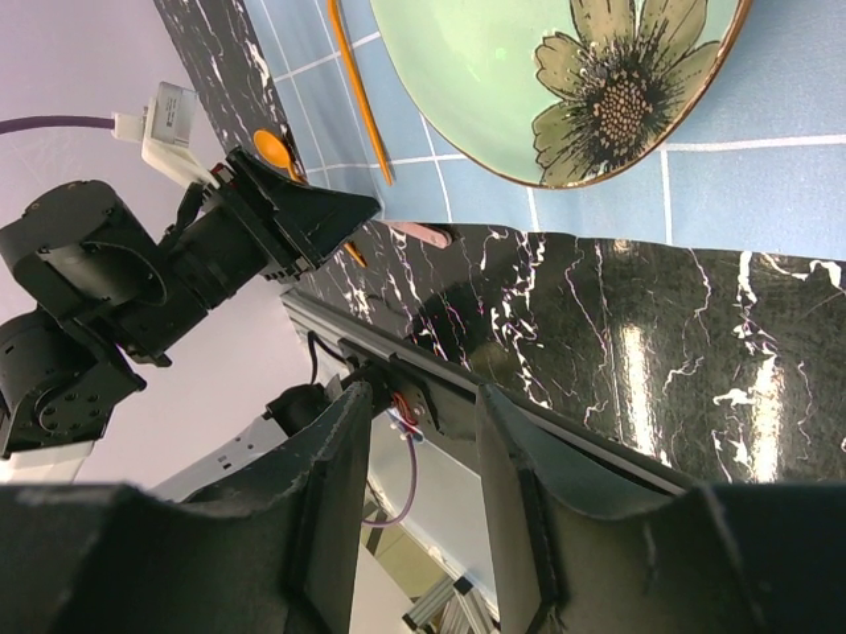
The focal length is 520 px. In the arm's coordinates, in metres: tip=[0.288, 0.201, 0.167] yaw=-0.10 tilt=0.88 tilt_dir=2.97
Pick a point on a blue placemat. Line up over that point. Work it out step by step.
Blue placemat: pixel (750, 175)
Where the gripper would land: (706, 194)
Error right in the image ≈ 0.012 m
Error up in the image ≈ 0.014 m
Image right, in the arm's axes = (cos(yaw), sin(yaw)) = (cos(-0.10), sin(-0.10)) = (0.995, -0.100)
Image up, in the arm's axes = (-sin(yaw), cos(yaw)) = (0.100, 0.995)
Move = error right × image right + error up × image up = 0.012 × (0.995, -0.100) + 0.014 × (0.100, 0.995) = (0.013, 0.013) m
New position = tip + move = (0.288, 0.201) + (0.013, 0.013) = (0.301, 0.214) m
Length of the move = √(0.013² + 0.013²) = 0.018 m
Lined up already (within 0.02 m)? 0.018 < 0.02, so yes
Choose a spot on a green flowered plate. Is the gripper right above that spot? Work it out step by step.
Green flowered plate: pixel (557, 93)
Where the gripper would land: (706, 194)
Error right in the image ≈ -0.077 m
Error up in the image ≈ 0.020 m
Image right, in the arm's axes = (cos(yaw), sin(yaw)) = (cos(-0.10), sin(-0.10)) = (0.995, -0.100)
Image up, in the arm's axes = (-sin(yaw), cos(yaw)) = (0.100, 0.995)
Move = error right × image right + error up × image up = -0.077 × (0.995, -0.100) + 0.020 × (0.100, 0.995) = (-0.075, 0.028) m
New position = tip + move = (0.288, 0.201) + (-0.075, 0.028) = (0.213, 0.229) m
Length of the move = √((-0.075)² + 0.028²) = 0.080 m
Lined up (within 0.02 m)? 0.080 ≥ 0.02, so no
